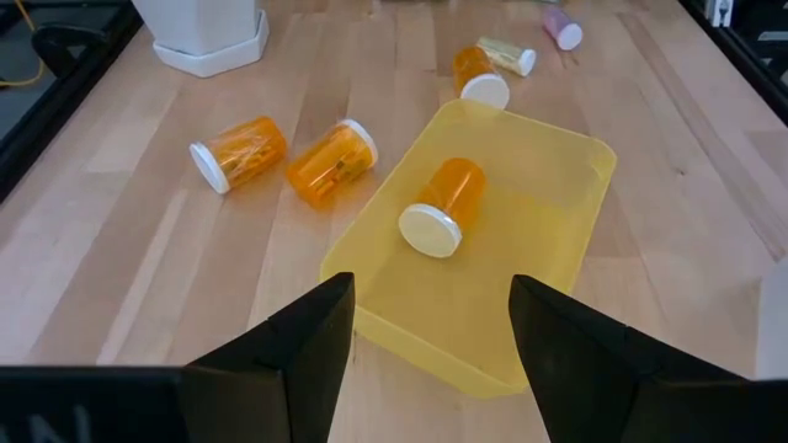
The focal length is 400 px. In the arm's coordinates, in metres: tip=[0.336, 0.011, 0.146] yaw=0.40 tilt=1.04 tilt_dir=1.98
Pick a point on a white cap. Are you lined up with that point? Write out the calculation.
White cap: pixel (431, 231)
Where the gripper would land, going straight down: (420, 431)
Error right in the picture ~ 0.010 m
Error up in the picture ~ 0.119 m
Picture right, in the arm's axes = (cos(yaw), sin(yaw)) = (cos(0.40), sin(0.40)) = (0.921, 0.389)
Picture up, in the arm's axes = (-sin(yaw), cos(yaw)) = (-0.389, 0.921)
Move = error right * picture right + error up * picture up = 0.010 * (0.921, 0.389) + 0.119 * (-0.389, 0.921) = (-0.037, 0.113) m
Target = tip + move = (0.336, 0.011) + (-0.037, 0.113) = (0.299, 0.124) m
Length of the move = sqrt((-0.037)**2 + 0.113**2) = 0.119 m
Lined up (within 0.02 m)? 0.119 >= 0.02, so no
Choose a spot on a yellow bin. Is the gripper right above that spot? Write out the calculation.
Yellow bin: pixel (431, 300)
Where the gripper would land, going straight down: (420, 431)
Error right in the picture ~ 0.010 m
Error up in the picture ~ 0.082 m
Picture right, in the arm's axes = (cos(yaw), sin(yaw)) = (cos(0.40), sin(0.40)) = (0.921, 0.389)
Picture up, in the arm's axes = (-sin(yaw), cos(yaw)) = (-0.389, 0.921)
Move = error right * picture right + error up * picture up = 0.010 * (0.921, 0.389) + 0.082 * (-0.389, 0.921) = (-0.023, 0.079) m
Target = tip + move = (0.336, 0.011) + (-0.023, 0.079) = (0.313, 0.090) m
Length of the move = sqrt((-0.023)**2 + 0.079**2) = 0.082 m
Lined up (within 0.02 m)? 0.082 >= 0.02, so no
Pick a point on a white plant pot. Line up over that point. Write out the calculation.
White plant pot: pixel (209, 31)
Where the gripper would land, going straight down: (420, 431)
Error right in the picture ~ -0.213 m
Error up in the picture ~ 0.368 m
Picture right, in the arm's axes = (cos(yaw), sin(yaw)) = (cos(0.40), sin(0.40)) = (0.921, 0.389)
Picture up, in the arm's axes = (-sin(yaw), cos(yaw)) = (-0.389, 0.921)
Move = error right * picture right + error up * picture up = -0.213 * (0.921, 0.389) + 0.368 * (-0.389, 0.921) = (-0.339, 0.256) m
Target = tip + move = (0.336, 0.011) + (-0.339, 0.256) = (-0.003, 0.267) m
Length of the move = sqrt((-0.339)**2 + 0.256**2) = 0.425 m
Lined up to begin with (within 0.02 m)? 0.425 >= 0.02, so no
